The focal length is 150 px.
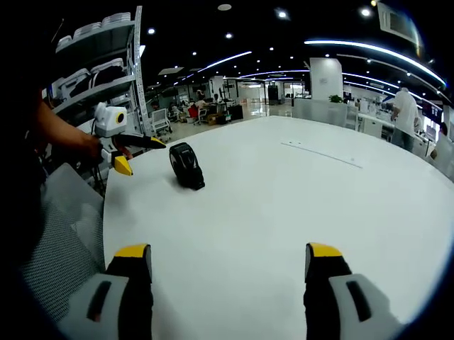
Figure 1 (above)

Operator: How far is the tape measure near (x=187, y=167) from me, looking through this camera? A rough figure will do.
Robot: Around 30 cm
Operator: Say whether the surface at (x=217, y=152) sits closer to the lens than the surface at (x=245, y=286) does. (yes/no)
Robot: No
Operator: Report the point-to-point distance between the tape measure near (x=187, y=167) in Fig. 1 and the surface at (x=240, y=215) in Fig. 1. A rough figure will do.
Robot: Around 15 cm
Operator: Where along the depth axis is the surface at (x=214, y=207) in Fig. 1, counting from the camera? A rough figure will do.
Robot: Around 26 cm
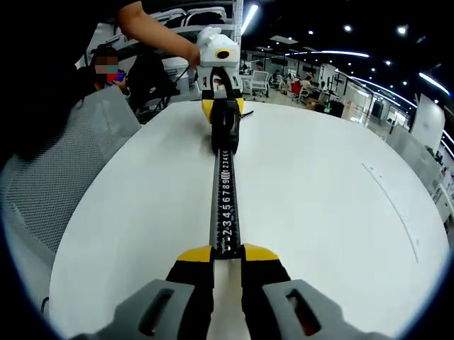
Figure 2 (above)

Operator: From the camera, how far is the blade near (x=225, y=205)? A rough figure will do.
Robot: Around 16 cm
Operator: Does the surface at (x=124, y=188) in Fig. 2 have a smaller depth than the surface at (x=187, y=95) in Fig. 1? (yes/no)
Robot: Yes
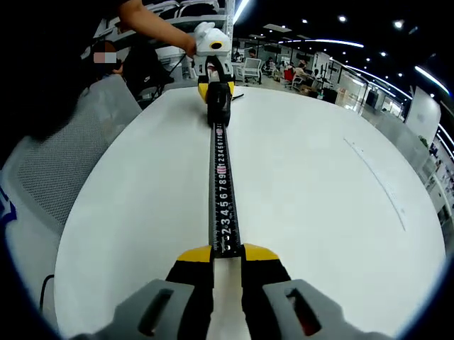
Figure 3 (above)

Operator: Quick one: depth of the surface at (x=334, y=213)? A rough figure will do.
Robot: Around 16 cm
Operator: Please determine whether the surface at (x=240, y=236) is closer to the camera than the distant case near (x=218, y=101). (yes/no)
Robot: Yes
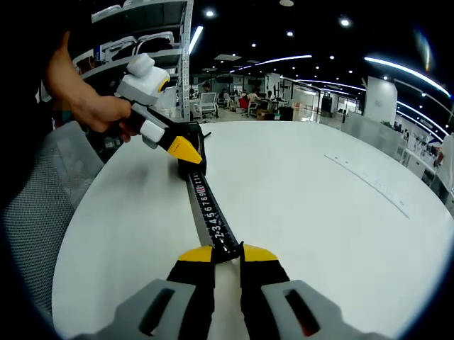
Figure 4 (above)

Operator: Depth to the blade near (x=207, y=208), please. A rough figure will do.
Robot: Around 16 cm
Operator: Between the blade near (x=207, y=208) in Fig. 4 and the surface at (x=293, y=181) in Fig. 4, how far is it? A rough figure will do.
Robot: Around 16 cm
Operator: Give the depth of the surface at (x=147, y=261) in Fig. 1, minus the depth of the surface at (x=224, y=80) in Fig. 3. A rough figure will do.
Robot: -21 cm
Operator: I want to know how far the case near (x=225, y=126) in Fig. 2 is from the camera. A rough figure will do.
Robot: Around 23 cm
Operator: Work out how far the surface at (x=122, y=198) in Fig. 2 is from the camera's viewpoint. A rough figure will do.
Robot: Around 17 cm
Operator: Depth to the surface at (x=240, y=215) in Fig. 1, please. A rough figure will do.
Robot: Around 23 cm
